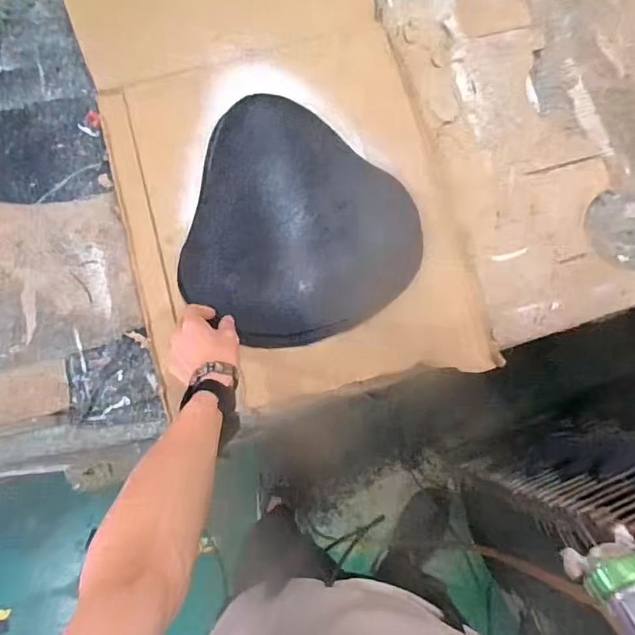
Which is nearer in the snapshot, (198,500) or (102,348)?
(198,500)

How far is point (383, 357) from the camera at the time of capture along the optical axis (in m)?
0.719

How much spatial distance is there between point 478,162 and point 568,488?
0.508 meters

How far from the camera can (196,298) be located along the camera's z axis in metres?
0.709

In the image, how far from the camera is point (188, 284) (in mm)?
722

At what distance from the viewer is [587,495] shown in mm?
685

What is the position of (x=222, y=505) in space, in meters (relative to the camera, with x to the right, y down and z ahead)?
(-0.268, 0.531, 1.392)

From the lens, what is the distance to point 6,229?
0.736 m

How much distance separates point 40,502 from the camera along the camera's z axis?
1.551 metres

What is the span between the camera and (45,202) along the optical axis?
0.743 meters

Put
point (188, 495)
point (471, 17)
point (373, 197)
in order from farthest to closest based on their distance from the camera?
point (471, 17) → point (373, 197) → point (188, 495)

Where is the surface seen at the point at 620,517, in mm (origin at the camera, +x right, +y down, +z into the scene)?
(362, 239, 588)

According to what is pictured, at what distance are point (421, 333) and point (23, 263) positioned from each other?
1.957ft

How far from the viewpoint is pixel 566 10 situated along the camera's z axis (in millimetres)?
862

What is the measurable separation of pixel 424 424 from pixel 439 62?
995 millimetres

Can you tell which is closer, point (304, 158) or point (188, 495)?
point (188, 495)

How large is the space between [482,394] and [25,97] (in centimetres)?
126.0

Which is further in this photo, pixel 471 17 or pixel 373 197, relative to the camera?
pixel 471 17

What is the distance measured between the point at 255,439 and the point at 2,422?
763 millimetres

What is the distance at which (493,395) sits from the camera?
139.4 centimetres

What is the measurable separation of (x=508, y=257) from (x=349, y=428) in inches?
35.03

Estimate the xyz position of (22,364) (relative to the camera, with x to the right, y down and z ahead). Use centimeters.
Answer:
(-42.7, 6.7, 71.3)

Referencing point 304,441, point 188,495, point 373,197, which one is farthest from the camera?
point 304,441
